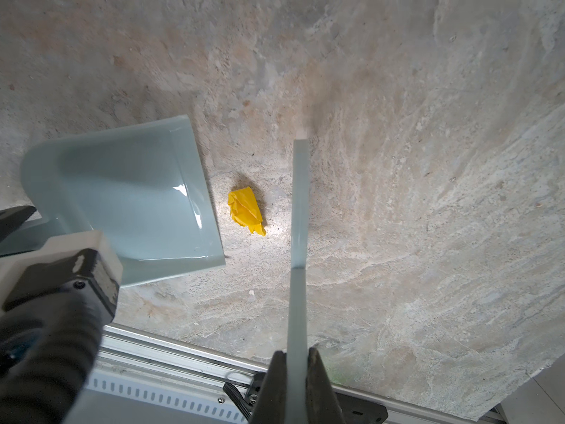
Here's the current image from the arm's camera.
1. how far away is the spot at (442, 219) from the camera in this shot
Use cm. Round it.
21 cm from the camera.
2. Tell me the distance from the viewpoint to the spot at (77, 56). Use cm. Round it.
Around 18 cm.
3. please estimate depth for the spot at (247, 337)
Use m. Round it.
0.28 m from the camera.
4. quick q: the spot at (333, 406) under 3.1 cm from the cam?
no
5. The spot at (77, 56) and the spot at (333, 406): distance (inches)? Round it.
Estimated: 10 in.
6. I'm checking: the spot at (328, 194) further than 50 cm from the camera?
no
